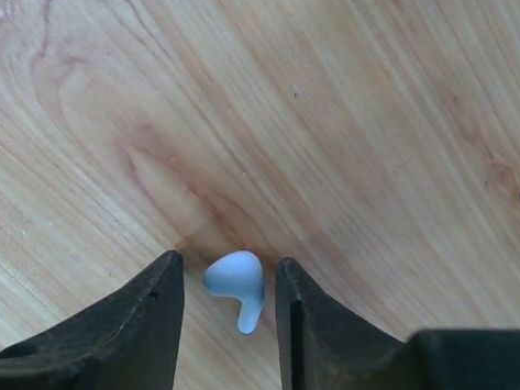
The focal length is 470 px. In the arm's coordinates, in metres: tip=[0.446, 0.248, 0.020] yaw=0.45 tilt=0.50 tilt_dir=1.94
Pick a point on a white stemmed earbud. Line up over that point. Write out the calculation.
White stemmed earbud: at (233, 276)
Where the gripper would land: (228, 261)
Offset right in the image ~ 0.001 m
Offset up in the image ~ -0.005 m
Image right, in the arm's axes = (cos(yaw), sin(yaw)) = (cos(0.45), sin(0.45)) = (0.900, 0.435)
Image up, in the arm's axes = (-sin(yaw), cos(yaw)) = (-0.435, 0.900)
Move = offset right * image right + offset up * image up = 0.001 * (0.900, 0.435) + (-0.005) * (-0.435, 0.900) = (0.003, -0.004) m
Goal = tip + move = (0.446, 0.248) + (0.003, -0.004) = (0.449, 0.244) m
Length of the move = sqrt(0.003**2 + (-0.004)**2) = 0.005 m
Already lined up (within 0.02 m)? 0.005 < 0.02, so yes
